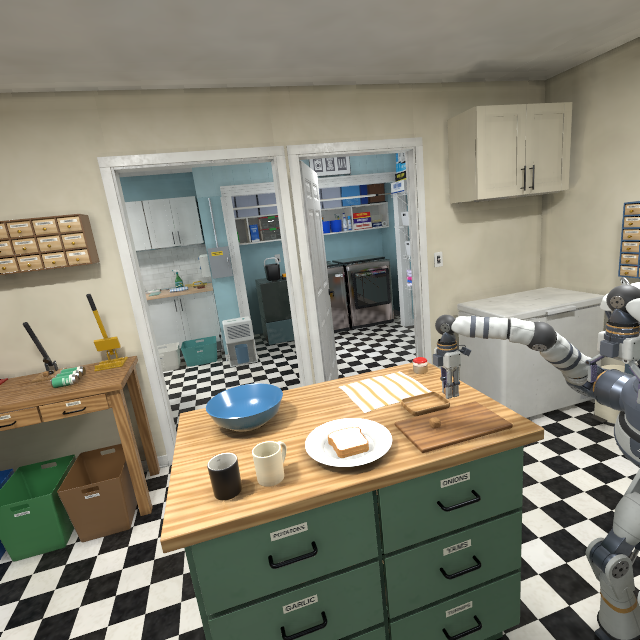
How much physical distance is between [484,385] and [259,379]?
7.650ft

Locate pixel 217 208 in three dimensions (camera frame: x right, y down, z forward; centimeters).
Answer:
(-121.7, -132.4, 456.8)

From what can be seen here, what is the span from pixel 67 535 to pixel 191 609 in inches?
38.69

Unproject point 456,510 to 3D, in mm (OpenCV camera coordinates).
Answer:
(418, 583, 1177)

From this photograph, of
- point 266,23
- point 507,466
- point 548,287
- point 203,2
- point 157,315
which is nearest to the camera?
point 507,466

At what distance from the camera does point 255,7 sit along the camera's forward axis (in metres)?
1.587

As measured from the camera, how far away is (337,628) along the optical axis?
1.143 meters

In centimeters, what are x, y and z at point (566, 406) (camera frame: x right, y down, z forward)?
(186.1, 65.3, 290.4)

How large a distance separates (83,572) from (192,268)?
424.0 centimetres

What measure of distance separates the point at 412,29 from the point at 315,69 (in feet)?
2.006

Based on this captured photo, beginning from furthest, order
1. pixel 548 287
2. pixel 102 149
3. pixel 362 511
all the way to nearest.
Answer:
1. pixel 548 287
2. pixel 102 149
3. pixel 362 511

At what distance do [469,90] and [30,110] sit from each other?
2879 mm

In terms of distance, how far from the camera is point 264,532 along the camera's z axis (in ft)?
3.302

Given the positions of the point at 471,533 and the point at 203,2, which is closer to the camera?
the point at 471,533

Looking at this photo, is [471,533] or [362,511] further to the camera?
[471,533]

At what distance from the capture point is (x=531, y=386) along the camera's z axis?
9.074ft

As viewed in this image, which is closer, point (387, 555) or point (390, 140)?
point (387, 555)

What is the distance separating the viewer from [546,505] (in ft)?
6.723

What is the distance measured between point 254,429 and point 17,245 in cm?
183.4

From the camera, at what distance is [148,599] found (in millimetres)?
1770

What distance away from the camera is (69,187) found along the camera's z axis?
2.297m

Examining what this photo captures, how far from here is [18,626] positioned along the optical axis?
1712 mm

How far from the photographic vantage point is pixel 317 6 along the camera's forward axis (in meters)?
1.631
